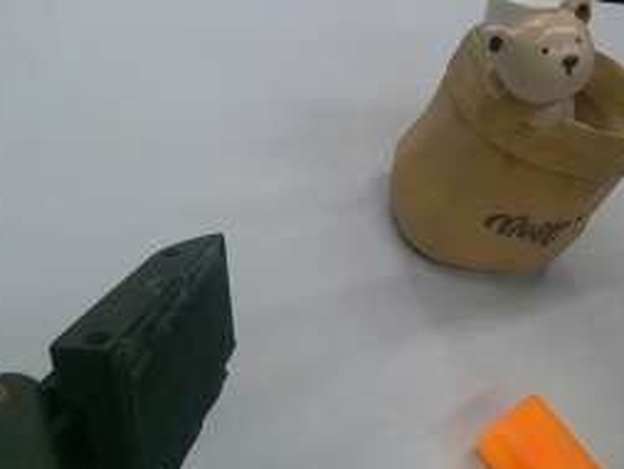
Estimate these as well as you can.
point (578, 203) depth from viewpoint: 18.3 centimetres
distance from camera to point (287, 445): 15.5 centimetres
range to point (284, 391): 16.6 centimetres
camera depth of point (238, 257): 19.7 centimetres
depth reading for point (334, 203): 22.6 centimetres
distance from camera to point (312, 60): 29.5 centimetres
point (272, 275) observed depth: 19.5 centimetres
